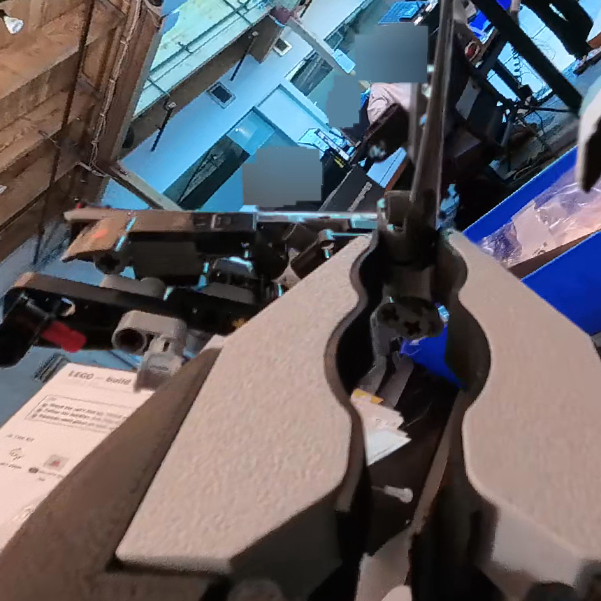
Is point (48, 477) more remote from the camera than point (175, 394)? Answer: yes
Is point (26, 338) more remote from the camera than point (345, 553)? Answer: yes
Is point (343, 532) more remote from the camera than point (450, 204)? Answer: no
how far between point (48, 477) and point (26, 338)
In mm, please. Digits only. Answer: 412
